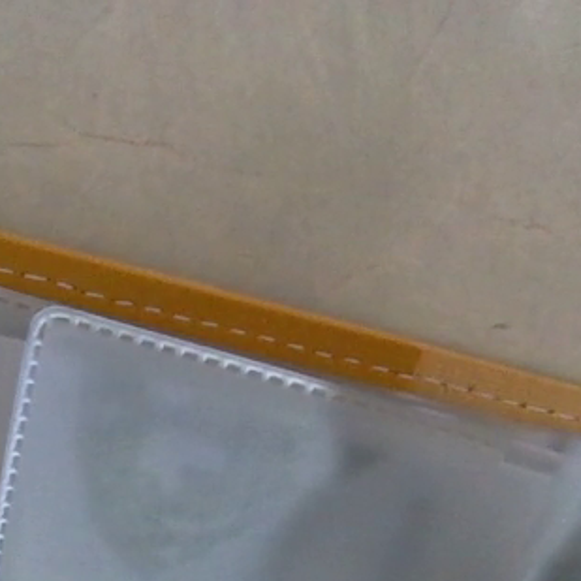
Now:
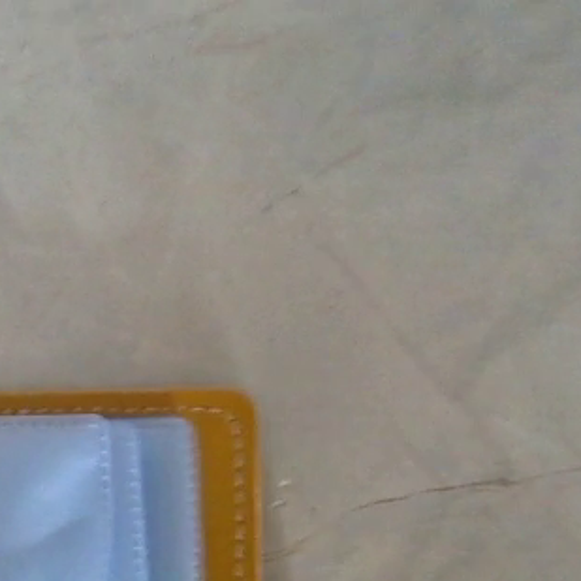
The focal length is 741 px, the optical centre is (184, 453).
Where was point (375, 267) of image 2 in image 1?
out of view
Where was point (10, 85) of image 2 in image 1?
out of view
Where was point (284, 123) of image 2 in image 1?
out of view
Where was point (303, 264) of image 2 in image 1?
out of view
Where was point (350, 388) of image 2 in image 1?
out of view
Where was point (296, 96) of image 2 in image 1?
out of view
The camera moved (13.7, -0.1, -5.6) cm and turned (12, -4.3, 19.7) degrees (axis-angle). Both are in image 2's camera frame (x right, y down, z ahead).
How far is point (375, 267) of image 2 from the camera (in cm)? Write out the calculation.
Same point in image 1: out of view, so can't triangulate
Estimated depth ≈ 11.9 cm
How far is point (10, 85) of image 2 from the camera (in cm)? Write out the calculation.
Same point in image 1: out of view, so can't triangulate
Estimated depth ≈ 12.1 cm
